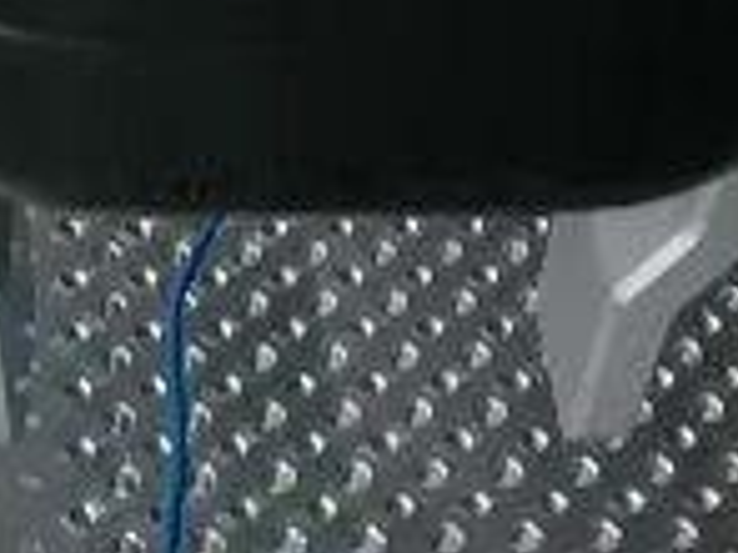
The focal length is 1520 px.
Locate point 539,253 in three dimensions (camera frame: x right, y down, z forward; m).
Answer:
(0.050, -0.007, 0.461)

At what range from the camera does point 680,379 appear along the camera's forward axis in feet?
1.425

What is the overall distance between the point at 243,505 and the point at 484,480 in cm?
6.3

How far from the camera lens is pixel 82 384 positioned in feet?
1.317

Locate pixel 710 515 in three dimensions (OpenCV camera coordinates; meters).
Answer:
(0.087, 0.061, 0.404)

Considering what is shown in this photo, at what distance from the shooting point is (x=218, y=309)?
0.426 m

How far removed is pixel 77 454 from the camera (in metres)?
0.386

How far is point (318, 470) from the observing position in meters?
0.393

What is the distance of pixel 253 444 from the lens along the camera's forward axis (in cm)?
39.8

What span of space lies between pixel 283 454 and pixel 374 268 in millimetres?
75

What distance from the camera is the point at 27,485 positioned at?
0.376 metres

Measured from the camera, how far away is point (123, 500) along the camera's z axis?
1.239 feet

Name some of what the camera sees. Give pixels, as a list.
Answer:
- blue cable [178,429]
